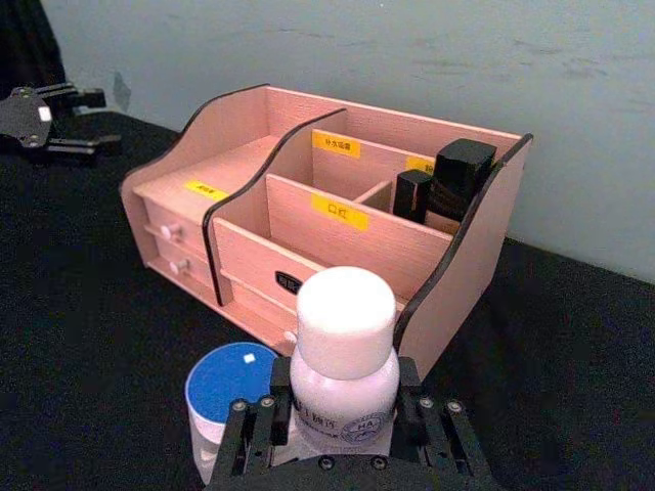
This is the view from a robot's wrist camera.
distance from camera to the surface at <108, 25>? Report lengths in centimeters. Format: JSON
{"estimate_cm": 70.6}
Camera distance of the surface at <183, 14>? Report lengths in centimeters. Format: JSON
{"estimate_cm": 58.7}
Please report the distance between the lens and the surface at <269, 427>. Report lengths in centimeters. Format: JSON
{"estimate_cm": 12.8}
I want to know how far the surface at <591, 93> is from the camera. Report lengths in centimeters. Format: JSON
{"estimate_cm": 34.0}
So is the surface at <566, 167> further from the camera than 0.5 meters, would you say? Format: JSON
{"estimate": false}
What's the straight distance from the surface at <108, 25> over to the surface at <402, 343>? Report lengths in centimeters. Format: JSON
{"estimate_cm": 78.8}
